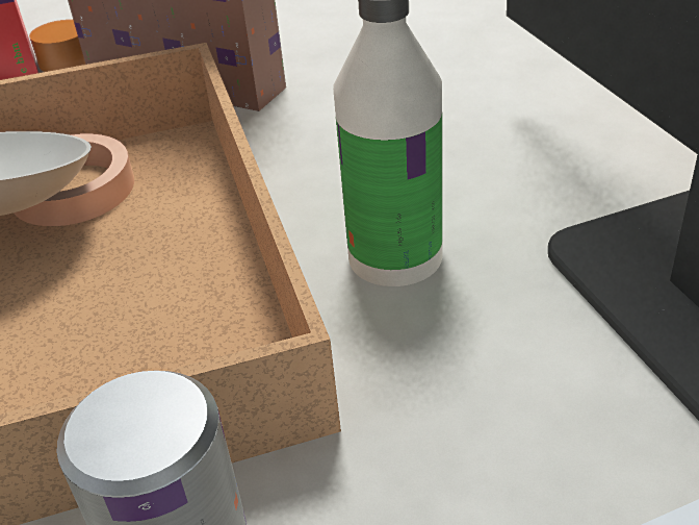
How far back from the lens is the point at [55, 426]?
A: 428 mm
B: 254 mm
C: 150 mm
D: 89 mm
A

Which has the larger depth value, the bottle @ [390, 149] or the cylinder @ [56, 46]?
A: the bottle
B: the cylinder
B

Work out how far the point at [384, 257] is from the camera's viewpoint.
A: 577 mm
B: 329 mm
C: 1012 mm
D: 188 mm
A

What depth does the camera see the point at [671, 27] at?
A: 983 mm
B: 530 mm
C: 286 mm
B

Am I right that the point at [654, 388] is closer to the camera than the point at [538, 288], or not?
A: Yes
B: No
A

